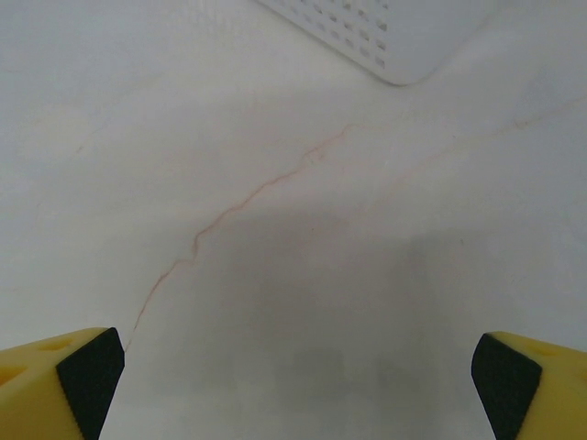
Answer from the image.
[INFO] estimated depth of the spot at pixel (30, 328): 16 cm.
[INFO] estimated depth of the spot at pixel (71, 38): 24 cm.
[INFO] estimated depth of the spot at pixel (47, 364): 7 cm.
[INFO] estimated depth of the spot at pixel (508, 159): 19 cm.
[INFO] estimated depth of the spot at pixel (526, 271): 16 cm.
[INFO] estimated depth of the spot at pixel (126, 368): 16 cm.
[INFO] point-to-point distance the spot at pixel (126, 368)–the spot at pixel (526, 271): 19 cm.
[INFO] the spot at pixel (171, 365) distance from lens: 16 cm.
